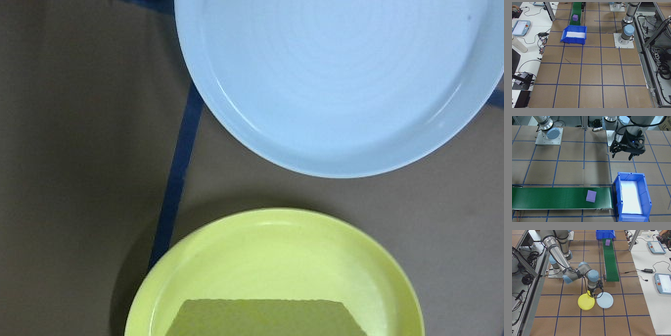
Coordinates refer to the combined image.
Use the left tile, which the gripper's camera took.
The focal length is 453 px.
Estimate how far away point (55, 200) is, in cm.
28.7
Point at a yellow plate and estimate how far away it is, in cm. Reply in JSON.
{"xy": [275, 249], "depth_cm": 29.6}
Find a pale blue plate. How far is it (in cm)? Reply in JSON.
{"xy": [342, 78], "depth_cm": 27.5}
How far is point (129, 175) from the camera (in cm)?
28.6
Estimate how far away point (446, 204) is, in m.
0.30
